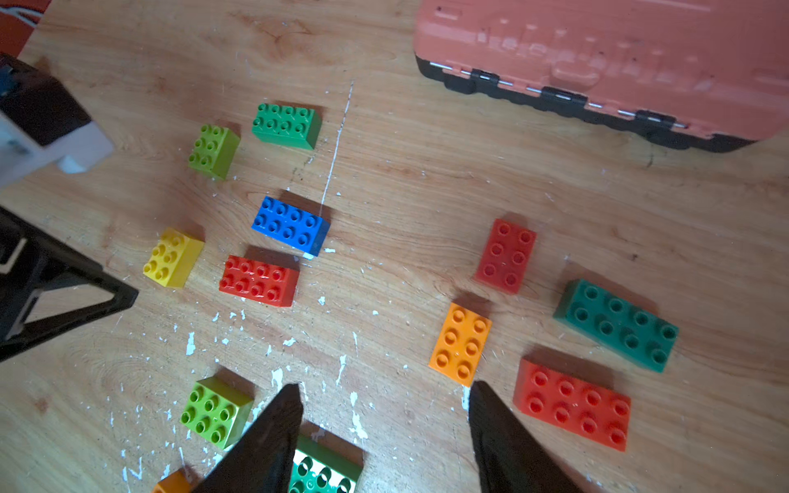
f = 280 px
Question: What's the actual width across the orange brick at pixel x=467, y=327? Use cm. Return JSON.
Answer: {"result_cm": 3.1}

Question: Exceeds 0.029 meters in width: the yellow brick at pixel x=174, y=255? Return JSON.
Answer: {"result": true}

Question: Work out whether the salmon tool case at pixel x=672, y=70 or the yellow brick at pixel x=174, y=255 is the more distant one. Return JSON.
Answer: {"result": "yellow brick"}

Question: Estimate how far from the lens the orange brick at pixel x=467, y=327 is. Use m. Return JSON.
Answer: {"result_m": 0.205}

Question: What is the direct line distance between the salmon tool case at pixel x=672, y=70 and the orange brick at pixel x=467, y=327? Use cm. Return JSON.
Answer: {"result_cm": 20.9}

